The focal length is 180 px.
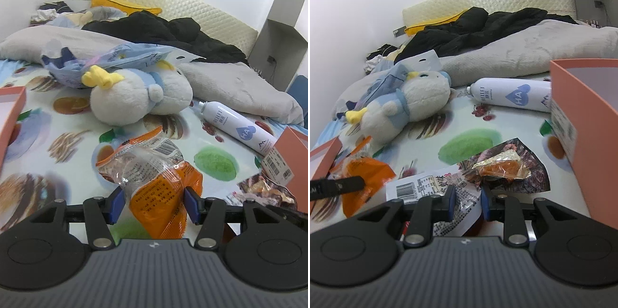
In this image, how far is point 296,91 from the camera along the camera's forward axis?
4.490ft

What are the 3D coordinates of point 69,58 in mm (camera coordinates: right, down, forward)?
(-166, -184, 278)

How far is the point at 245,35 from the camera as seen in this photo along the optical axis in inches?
56.85

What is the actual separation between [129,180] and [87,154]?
0.128 metres

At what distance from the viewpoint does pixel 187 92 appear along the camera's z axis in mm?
325

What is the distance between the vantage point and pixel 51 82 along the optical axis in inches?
13.60

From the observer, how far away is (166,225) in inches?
5.34

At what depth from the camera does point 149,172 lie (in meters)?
0.139

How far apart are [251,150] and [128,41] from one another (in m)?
0.513

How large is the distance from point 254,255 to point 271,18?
2.315 metres

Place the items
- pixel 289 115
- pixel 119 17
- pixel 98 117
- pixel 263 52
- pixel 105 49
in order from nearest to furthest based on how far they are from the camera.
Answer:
1. pixel 98 117
2. pixel 105 49
3. pixel 289 115
4. pixel 119 17
5. pixel 263 52

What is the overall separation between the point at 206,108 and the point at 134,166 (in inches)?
12.52

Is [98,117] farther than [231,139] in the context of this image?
No

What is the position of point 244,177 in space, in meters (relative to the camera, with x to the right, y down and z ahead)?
(0.178, 0.048, 0.315)

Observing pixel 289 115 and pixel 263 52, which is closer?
pixel 289 115

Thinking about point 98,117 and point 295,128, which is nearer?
point 98,117

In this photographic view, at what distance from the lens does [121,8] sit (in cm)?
113.9

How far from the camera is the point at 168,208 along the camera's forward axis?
13.5 cm

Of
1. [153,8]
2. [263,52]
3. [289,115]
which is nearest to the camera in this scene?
[289,115]

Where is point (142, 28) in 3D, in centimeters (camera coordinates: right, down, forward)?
(-4.3, -44.3, 51.3)

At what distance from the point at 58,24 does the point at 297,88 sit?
221.1 centimetres

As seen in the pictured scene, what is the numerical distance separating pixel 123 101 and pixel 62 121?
117 mm

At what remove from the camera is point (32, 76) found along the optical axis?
345mm
